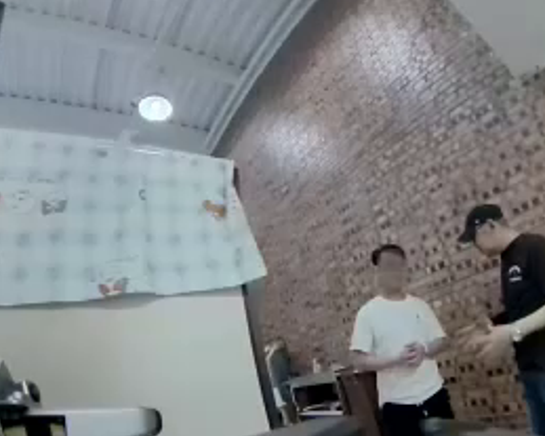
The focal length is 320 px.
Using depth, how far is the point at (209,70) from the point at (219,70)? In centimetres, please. 16
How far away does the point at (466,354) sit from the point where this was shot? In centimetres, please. 160
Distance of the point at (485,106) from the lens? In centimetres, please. 166
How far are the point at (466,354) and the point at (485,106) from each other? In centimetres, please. 162
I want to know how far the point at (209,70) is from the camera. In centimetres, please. 477
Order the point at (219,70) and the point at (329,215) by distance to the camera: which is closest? point at (329,215)
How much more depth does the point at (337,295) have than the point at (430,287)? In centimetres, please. 88
